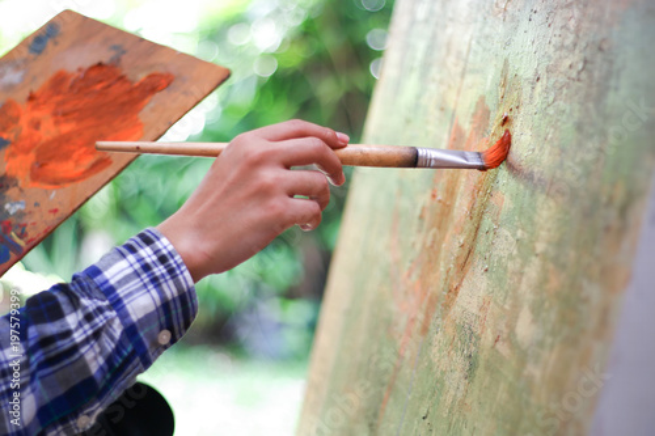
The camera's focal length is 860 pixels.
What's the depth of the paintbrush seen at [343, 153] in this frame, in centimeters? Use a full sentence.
Seen from the camera, the paintbrush seen at [343, 153] lies at a depth of 60.2 cm.
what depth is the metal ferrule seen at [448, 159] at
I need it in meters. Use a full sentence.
The metal ferrule seen at [448, 159] is at a depth of 0.616 m.
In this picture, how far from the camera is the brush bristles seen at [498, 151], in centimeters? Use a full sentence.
From the viewpoint of this photo, the brush bristles seen at [498, 151] is 60.8 cm away.
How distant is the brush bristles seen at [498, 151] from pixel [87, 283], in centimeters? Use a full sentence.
A string stretched from pixel [87, 283] to the brush bristles seen at [498, 151] would measure 29.4 cm.
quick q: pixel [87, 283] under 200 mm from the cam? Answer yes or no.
no
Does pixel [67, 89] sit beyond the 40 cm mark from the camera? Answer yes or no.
yes
